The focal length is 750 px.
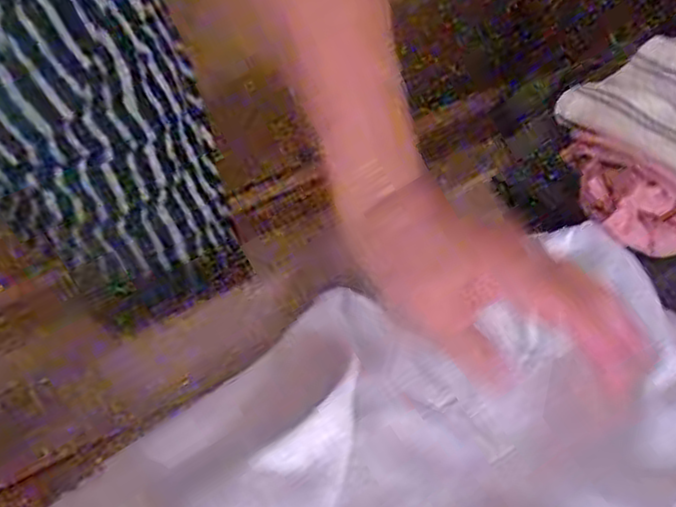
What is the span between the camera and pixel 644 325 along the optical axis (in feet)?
1.487

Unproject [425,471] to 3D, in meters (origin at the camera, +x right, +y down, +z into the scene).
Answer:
(0.053, 0.130, 0.438)

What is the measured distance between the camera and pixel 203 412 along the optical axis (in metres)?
0.453

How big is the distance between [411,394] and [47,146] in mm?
276

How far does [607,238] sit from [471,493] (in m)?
0.191

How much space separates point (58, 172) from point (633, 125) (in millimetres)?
393

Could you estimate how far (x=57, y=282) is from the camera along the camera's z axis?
1.687 ft

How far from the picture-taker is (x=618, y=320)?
46.3 centimetres

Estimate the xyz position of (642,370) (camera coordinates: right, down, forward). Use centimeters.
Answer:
(19.3, 7.5, 44.5)

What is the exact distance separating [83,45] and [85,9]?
0.070ft

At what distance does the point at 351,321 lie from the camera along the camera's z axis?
0.485 metres

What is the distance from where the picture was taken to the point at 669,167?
19.04 inches

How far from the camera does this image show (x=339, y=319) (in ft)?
1.569

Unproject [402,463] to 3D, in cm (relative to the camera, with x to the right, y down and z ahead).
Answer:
(3.9, 12.5, 44.1)

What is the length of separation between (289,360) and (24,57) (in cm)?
23.1

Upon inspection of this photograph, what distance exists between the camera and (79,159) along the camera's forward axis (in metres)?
0.537

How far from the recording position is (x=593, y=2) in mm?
520
